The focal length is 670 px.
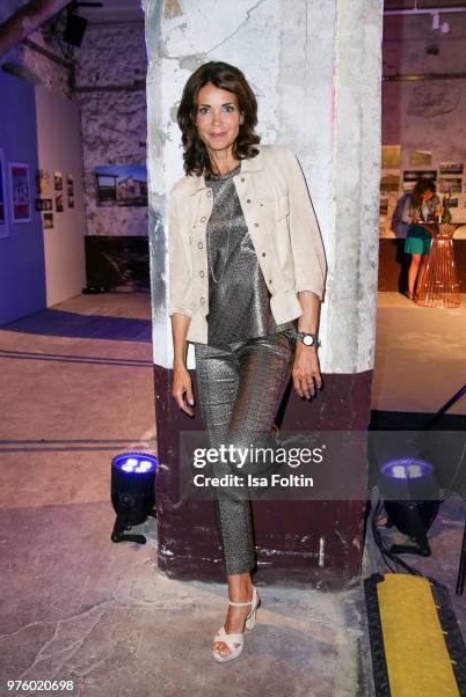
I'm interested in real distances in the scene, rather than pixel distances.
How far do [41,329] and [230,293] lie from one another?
6384mm

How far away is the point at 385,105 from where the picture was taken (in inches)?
416

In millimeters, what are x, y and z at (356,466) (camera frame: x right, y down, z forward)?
(456, 435, 2477)

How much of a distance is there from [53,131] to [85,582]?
8624mm

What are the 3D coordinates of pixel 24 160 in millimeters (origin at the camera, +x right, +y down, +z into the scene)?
(-2777, -2514, 8946)

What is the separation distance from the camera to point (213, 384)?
2.15m

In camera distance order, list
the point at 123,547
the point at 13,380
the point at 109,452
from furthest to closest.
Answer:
the point at 13,380 > the point at 109,452 > the point at 123,547

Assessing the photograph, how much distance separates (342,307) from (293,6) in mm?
1020

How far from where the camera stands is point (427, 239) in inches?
384

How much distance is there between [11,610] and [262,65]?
6.95ft

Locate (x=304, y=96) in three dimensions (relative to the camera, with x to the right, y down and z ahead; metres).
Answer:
(0.24, -0.85, 2.26)

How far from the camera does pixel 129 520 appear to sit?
2951 millimetres

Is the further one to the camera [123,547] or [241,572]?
[123,547]

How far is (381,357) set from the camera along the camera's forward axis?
6158mm

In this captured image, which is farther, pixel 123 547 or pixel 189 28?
pixel 123 547

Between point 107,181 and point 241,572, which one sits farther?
point 107,181

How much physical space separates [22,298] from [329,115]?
7.41 metres

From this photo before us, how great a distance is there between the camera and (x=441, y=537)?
3.02 metres

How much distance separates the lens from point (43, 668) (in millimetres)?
2114

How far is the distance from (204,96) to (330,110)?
1.52 feet

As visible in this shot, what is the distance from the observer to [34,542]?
2956 mm

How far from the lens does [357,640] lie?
2.26 metres

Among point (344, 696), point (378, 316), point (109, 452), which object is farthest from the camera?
point (378, 316)
